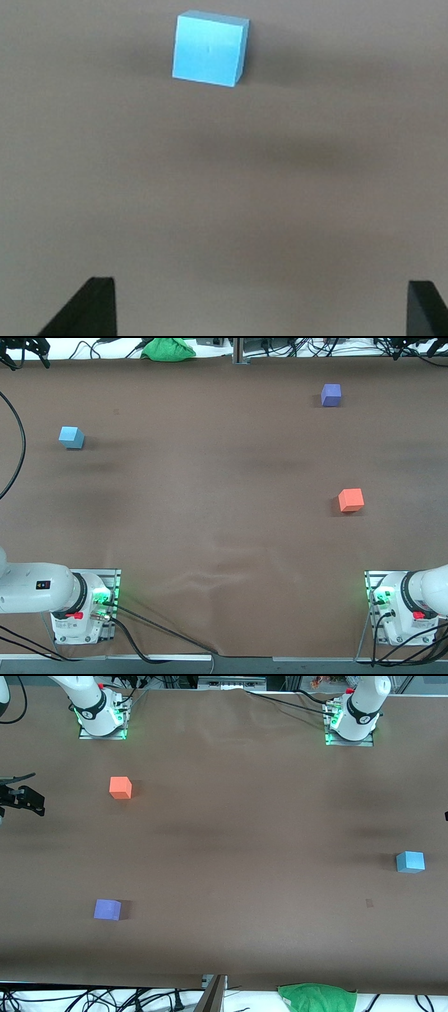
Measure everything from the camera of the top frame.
To bring the tool in line with the blue block @ (x=210, y=47), nudge it left.
In camera coordinates, the blue block @ (x=210, y=47) has a depth of 47.2 cm.
